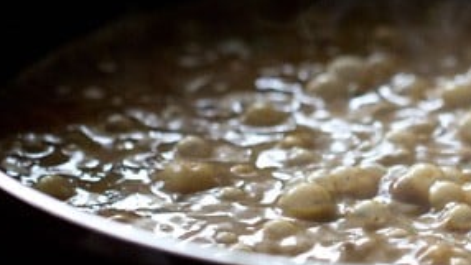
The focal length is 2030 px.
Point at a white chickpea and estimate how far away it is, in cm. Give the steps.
Pixel: (188, 176)
Edges: (157, 178), (219, 175)
Span in the image = √((219 − 157)² + (178 − 175)²) = 62 px
Physical span ≈ 1.3 cm
Depth = focal length × physical span / span in the image = 2030 × 1.3 / 62 = 42.6 cm
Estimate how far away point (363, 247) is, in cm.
39.6
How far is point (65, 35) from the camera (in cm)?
49.0
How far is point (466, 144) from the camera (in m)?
0.440
